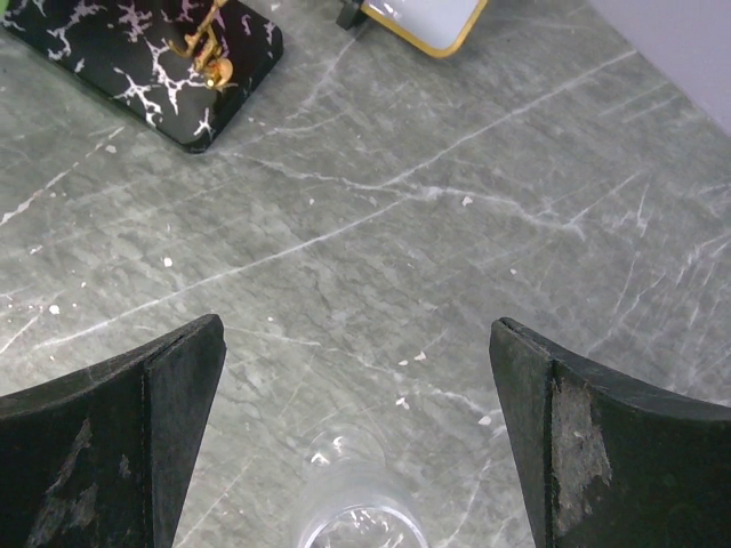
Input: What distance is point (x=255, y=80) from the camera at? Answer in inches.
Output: 15.6 in
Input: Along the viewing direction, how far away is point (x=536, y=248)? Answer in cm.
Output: 41.1 cm
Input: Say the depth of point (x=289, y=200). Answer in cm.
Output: 39.3 cm
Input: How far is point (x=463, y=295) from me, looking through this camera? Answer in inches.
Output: 15.6 in
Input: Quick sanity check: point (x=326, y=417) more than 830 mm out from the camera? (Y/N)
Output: N
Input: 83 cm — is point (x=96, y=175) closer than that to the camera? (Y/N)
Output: Y
